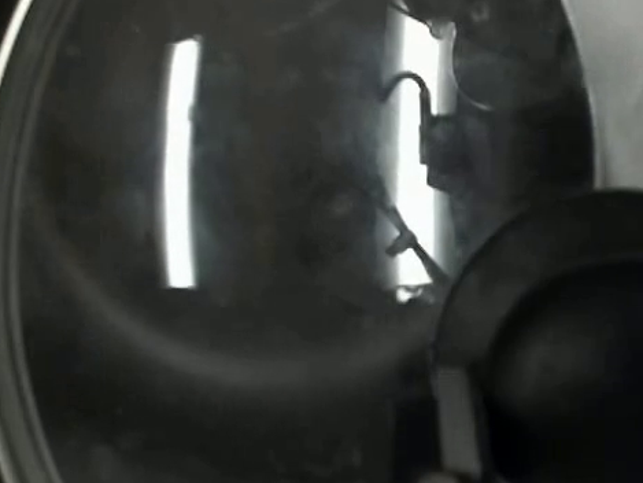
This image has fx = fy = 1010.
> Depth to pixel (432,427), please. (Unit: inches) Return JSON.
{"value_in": 5.8}
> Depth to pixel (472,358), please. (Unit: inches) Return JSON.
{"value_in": 6.3}
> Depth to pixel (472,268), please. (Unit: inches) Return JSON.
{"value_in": 6.7}
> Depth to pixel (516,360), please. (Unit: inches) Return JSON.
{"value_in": 6.0}
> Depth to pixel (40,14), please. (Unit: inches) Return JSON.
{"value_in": 8.1}
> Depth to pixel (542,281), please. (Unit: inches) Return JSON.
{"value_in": 6.1}
